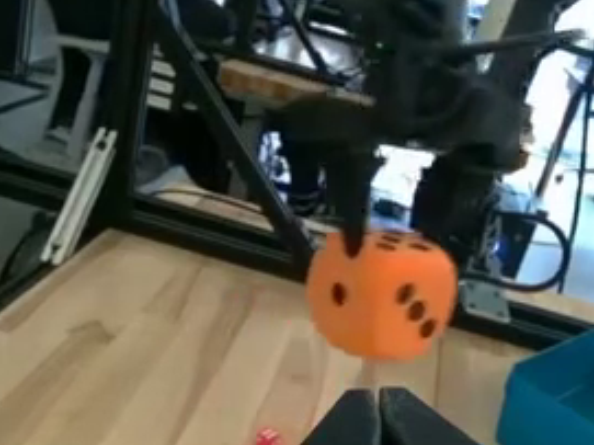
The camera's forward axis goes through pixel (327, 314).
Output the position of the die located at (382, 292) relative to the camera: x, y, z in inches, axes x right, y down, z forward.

[1.6, -0.3, 18.9]

